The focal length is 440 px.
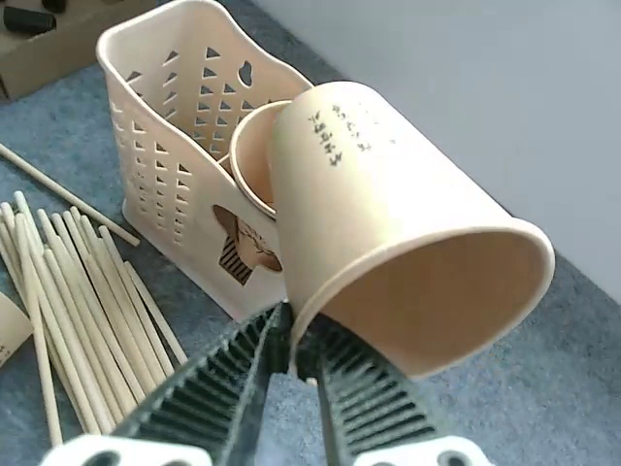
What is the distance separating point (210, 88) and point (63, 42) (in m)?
0.147

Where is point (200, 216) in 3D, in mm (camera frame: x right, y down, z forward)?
(-68, -10, 243)

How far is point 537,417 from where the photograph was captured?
1.243ft

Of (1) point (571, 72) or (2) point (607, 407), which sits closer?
(1) point (571, 72)

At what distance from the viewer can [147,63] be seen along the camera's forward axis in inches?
9.29

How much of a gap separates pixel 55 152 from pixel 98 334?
5.84 inches

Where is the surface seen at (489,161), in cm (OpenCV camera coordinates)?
(17.3, -7.4, 45.3)

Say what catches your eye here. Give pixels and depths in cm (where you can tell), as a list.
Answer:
- tan paper cup [387, 222]: 10.2 cm
- cream perforated plastic basket [166, 116]

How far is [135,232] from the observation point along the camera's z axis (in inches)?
12.86

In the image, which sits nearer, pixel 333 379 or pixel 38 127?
pixel 333 379

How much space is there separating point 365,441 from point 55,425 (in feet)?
0.826

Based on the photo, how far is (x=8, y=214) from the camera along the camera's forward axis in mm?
290

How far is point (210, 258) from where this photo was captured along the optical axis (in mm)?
282

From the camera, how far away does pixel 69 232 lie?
0.310 meters

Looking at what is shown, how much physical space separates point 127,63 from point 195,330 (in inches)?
7.06

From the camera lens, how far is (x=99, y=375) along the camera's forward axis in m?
0.272

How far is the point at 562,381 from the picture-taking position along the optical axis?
1.328 ft

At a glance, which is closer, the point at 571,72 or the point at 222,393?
the point at 222,393
